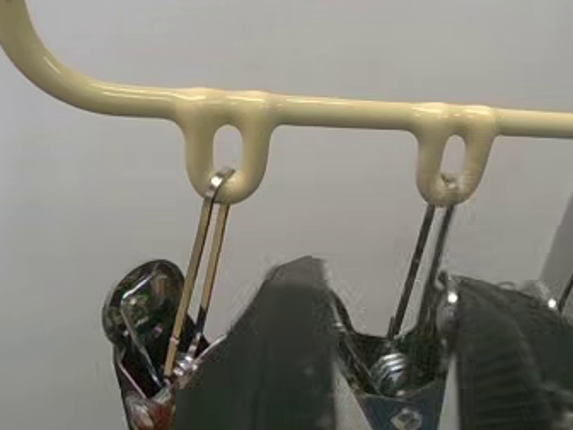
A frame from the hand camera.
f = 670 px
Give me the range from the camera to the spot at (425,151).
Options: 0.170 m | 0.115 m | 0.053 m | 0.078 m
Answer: 0.170 m
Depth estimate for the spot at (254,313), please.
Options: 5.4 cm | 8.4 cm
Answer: 8.4 cm
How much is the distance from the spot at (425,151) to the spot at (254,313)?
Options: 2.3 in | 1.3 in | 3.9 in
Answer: 3.9 in
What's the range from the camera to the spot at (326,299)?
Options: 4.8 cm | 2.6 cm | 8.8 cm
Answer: 8.8 cm
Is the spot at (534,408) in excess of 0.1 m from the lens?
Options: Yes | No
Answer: No
